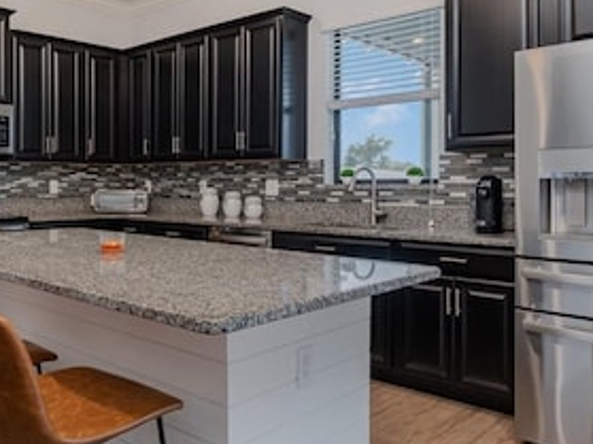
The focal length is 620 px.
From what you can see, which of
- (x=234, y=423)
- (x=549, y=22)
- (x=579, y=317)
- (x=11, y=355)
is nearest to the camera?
(x=11, y=355)

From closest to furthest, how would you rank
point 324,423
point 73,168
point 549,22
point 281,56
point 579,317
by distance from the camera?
1. point 324,423
2. point 579,317
3. point 549,22
4. point 281,56
5. point 73,168

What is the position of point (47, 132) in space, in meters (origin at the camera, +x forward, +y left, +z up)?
(5.11, 2.17, 0.78)

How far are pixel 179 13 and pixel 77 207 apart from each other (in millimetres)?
2105

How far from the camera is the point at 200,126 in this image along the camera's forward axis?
198 inches

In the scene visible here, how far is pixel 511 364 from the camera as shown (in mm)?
3294

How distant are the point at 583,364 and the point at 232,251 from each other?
1577mm

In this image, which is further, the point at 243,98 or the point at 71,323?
the point at 243,98

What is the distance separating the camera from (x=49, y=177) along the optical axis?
5.57m

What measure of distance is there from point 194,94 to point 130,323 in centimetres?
342

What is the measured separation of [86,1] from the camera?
573 centimetres

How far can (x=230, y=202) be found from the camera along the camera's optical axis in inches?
204

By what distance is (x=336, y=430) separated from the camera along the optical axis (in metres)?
2.15

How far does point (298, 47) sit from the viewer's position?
464 cm

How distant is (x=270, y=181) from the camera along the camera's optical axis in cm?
502

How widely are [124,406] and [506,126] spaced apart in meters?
2.68

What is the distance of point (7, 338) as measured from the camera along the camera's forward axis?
128 centimetres

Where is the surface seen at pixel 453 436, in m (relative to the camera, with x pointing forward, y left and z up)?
(3.09, -0.72, -1.01)

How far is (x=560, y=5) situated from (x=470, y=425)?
7.03ft

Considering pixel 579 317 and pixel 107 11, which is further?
pixel 107 11

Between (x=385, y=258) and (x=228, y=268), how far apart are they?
1.74 metres

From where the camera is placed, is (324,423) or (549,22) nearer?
(324,423)

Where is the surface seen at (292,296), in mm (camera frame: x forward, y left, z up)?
(1602, 20, -187)
